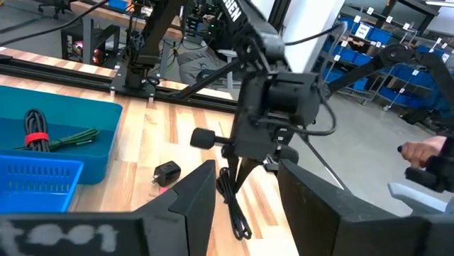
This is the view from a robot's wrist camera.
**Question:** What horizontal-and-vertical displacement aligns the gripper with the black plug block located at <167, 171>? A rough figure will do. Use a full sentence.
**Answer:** In the wrist camera view, aligning the jaws with the black plug block located at <167, 171> takes a move of 12 centimetres left and 16 centimetres down.

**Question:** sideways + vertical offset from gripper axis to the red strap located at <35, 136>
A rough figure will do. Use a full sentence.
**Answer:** In the tool frame, pointing the fingers straight at the red strap located at <35, 136> calls for a shift of 33 centimetres left and 8 centimetres down.

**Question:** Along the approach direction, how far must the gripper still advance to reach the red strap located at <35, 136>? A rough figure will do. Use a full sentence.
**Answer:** To be level with the red strap located at <35, 136>, the gripper must still advance 26 centimetres.

